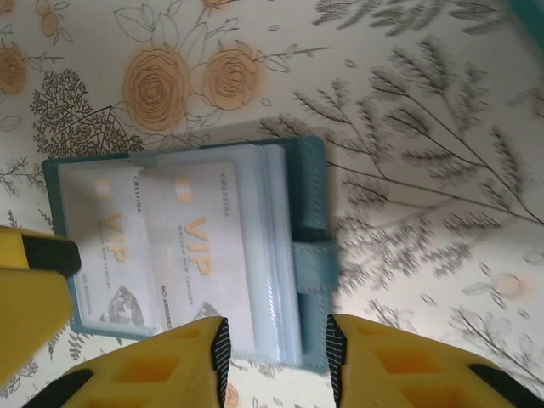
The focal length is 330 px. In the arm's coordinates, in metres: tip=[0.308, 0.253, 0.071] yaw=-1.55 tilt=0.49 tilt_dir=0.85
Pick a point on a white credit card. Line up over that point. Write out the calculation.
White credit card: pixel (189, 201)
Going straight down, the gripper lands at: (316, 280)
Offset right in the picture ~ -0.057 m
Offset up in the picture ~ 0.031 m
Picture right, in the arm's axes = (cos(yaw), sin(yaw)) = (cos(-1.55), sin(-1.55)) = (0.021, -1.000)
Picture up, in the arm's axes = (-sin(yaw), cos(yaw)) = (1.000, 0.021)
Move = offset right * picture right + offset up * picture up = -0.057 * (0.021, -1.000) + 0.031 * (1.000, 0.021) = (0.030, 0.058) m
Target = tip + move = (0.308, 0.253) + (0.030, 0.058) = (0.338, 0.311) m
Distance to move = sqrt(0.030**2 + 0.058**2) = 0.065 m
Lined up to begin with (within 0.02 m)? 0.065 >= 0.02, so no
